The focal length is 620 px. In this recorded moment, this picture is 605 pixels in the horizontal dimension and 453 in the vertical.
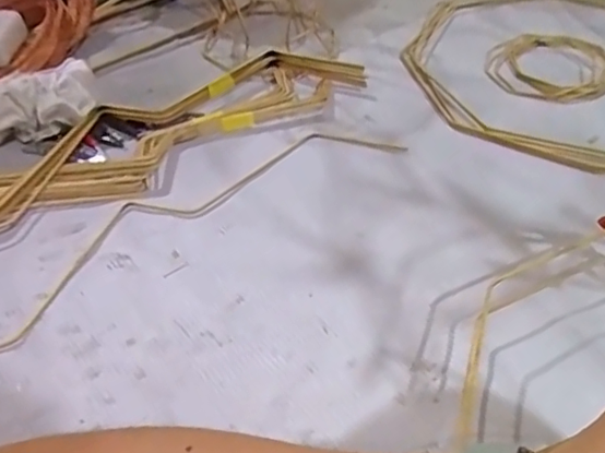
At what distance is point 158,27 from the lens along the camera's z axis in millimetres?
717

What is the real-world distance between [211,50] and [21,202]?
0.927 feet

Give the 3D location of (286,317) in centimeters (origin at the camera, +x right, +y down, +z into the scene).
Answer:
(-1.1, 6.1, 41.7)

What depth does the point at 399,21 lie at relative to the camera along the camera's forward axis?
0.722 m

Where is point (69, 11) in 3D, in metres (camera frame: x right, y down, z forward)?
(-0.236, -0.217, 0.658)

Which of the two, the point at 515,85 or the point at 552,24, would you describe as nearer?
the point at 515,85

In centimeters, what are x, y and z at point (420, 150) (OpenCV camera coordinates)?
(10.5, -6.7, 55.4)

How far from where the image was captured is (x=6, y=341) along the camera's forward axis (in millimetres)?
405

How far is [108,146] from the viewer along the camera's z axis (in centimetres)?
55.1

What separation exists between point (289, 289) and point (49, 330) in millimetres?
161

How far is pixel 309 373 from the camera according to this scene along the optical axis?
1.260 ft

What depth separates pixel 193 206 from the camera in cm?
49.9

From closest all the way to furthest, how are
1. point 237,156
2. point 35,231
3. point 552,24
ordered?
point 35,231 < point 237,156 < point 552,24

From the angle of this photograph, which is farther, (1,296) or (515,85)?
(515,85)

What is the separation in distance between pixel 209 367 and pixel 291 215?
0.147 meters

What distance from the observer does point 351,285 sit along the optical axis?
0.439 m

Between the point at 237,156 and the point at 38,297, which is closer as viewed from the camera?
the point at 38,297

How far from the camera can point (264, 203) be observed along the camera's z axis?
0.502m

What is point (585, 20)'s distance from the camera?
0.728 meters

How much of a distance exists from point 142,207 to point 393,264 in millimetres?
203

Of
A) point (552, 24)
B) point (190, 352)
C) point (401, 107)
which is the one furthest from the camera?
point (552, 24)

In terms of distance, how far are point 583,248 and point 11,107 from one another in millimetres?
459

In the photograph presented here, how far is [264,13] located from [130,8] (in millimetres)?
155
